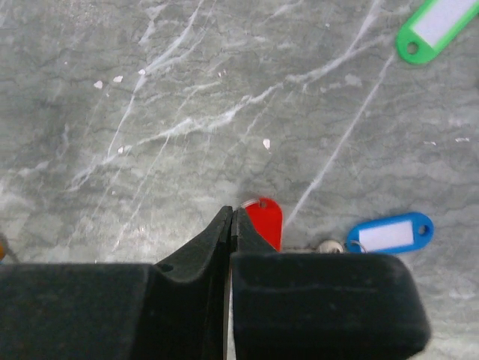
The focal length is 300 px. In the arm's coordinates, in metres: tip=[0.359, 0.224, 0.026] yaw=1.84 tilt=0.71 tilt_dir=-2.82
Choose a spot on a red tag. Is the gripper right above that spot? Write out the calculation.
Red tag: at (263, 219)
Spot straight below the gripper: (240, 203)
Offset right in the image: about 0.013 m
Offset up in the image: about -0.008 m
Image right, in the arm's axes = (cos(yaw), sin(yaw)) = (cos(1.84), sin(1.84)) = (-0.266, 0.964)
Image up, in the arm's axes = (-sin(yaw), cos(yaw)) = (-0.964, -0.266)
Move = offset right * image right + offset up * image up = 0.013 * (-0.266, 0.964) + (-0.008) * (-0.964, -0.266) = (0.004, 0.015) m
Target = tip + move = (0.359, 0.224) + (0.004, 0.015) = (0.363, 0.239) m
Length of the move = sqrt(0.004^2 + 0.015^2) = 0.016 m
Lined up (within 0.02 m)? 0.016 < 0.02, so yes
